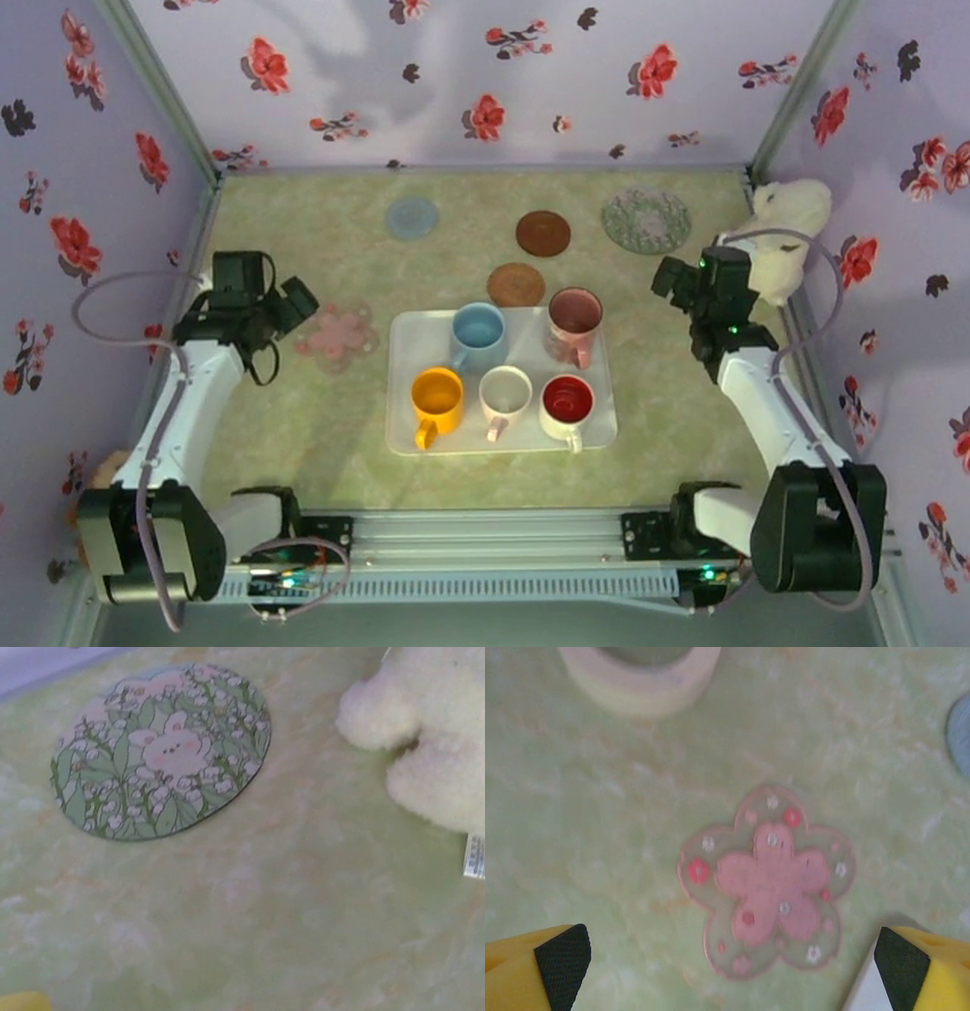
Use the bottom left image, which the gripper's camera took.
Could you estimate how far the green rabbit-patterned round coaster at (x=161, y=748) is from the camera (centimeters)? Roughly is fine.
~36 cm.
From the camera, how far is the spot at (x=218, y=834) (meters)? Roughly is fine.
~0.31 m.
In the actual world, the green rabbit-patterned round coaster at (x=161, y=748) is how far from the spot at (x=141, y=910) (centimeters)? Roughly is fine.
~13 cm.
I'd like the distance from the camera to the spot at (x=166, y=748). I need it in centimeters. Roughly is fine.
~36 cm.
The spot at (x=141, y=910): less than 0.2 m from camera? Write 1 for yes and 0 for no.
0
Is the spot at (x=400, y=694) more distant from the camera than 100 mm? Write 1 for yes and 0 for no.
1
